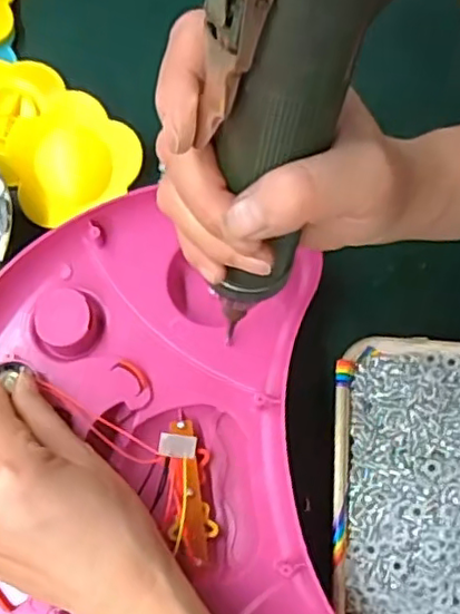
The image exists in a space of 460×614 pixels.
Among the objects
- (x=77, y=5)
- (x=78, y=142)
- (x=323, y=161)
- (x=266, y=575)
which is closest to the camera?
(x=323, y=161)

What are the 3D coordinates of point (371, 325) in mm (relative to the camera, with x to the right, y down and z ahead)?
(85, 13, 419)

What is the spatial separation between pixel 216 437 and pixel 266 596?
0.295 ft

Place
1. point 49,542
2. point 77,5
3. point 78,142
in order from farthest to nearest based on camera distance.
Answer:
point 77,5 → point 78,142 → point 49,542

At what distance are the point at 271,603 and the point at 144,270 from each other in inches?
7.72

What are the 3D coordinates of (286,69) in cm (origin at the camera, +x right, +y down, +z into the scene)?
(1.6, -6.8, 21.0)

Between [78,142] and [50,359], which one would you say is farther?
[78,142]

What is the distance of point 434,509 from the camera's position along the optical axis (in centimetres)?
37.4

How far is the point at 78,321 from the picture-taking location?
364mm

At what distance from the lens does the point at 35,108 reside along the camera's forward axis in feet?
1.456

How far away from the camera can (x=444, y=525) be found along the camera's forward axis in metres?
0.371

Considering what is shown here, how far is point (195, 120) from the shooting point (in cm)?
23.3

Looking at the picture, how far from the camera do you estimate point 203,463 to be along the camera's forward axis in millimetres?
371

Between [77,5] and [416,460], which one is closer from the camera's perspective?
[416,460]

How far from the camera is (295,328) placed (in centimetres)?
37.4

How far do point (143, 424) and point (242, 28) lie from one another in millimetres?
223

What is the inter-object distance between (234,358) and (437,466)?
13.2 cm

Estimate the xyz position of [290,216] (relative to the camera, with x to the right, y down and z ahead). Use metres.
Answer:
(0.020, -0.030, 0.240)

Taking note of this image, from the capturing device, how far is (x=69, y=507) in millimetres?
285

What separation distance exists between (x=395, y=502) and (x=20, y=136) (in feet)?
1.031

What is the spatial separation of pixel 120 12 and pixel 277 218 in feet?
1.016

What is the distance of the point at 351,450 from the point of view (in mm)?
388

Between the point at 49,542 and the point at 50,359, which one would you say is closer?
the point at 49,542
